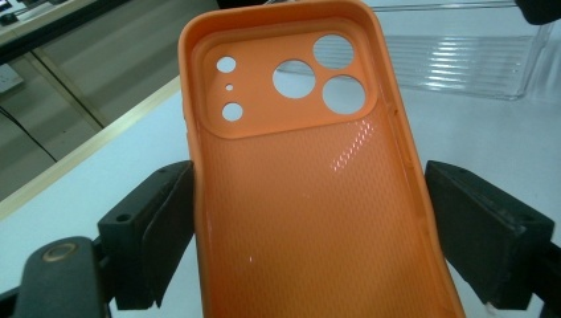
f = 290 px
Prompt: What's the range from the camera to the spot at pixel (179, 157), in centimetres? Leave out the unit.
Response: 29.4

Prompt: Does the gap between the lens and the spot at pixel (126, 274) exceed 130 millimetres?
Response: no

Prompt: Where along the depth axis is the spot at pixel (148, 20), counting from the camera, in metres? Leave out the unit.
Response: 1.357

